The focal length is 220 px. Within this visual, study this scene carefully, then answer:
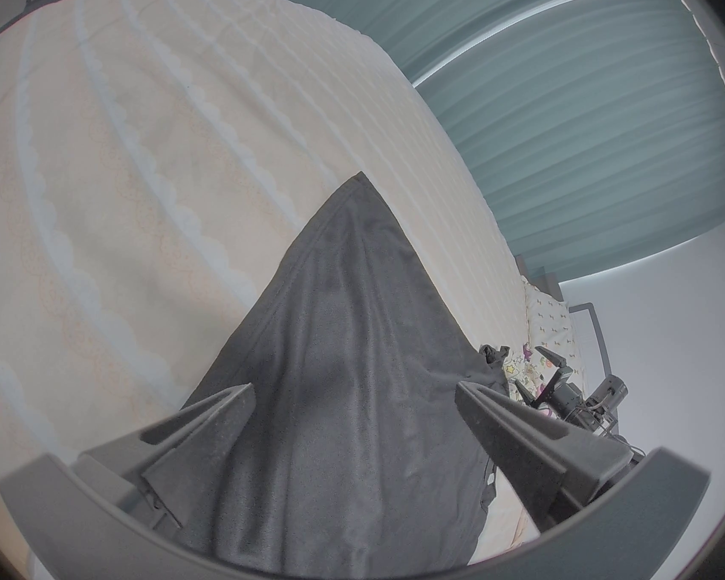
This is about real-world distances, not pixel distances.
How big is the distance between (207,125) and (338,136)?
0.559 feet

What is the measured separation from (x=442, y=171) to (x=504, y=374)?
0.559m

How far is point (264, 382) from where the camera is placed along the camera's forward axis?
0.128 m

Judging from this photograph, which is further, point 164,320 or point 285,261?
point 285,261

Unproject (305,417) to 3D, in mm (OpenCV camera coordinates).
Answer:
(-39, 89, 140)

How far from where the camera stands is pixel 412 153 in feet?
1.412

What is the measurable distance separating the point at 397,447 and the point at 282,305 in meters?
0.176

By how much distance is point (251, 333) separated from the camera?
0.131 metres

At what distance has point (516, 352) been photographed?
645 mm

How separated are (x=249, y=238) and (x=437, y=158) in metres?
0.636

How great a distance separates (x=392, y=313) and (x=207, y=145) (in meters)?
0.228

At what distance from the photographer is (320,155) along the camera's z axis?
21.9 centimetres

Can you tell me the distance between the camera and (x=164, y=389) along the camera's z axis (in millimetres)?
88

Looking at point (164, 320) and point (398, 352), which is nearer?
point (164, 320)

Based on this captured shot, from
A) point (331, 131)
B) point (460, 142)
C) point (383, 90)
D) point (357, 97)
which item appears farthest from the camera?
point (460, 142)

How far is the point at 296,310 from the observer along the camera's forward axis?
158 mm

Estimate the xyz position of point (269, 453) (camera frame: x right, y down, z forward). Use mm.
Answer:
(-58, 105, 115)

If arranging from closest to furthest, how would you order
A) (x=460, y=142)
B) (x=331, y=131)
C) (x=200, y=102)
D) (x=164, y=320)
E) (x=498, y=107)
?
(x=164, y=320)
(x=200, y=102)
(x=331, y=131)
(x=498, y=107)
(x=460, y=142)

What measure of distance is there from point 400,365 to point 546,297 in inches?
59.80

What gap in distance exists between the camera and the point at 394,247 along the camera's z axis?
0.256 metres

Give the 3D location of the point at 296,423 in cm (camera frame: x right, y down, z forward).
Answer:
(-4.4, 9.1, 13.4)

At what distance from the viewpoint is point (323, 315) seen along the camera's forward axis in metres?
0.174

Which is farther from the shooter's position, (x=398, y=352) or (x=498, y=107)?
(x=498, y=107)
